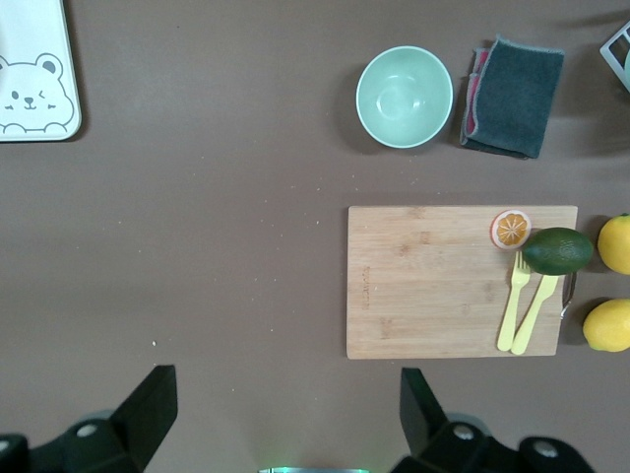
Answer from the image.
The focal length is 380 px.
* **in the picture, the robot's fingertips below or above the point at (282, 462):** Above
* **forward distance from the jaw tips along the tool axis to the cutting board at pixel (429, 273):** 40 cm
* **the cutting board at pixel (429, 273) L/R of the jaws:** Right
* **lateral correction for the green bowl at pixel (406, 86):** Right
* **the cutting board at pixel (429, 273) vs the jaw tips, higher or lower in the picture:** Higher
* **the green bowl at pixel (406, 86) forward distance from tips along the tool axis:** 36 cm
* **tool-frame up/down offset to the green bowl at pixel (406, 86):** Up: 22 cm
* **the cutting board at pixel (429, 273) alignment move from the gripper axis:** Right: 18 cm, then down: 4 cm
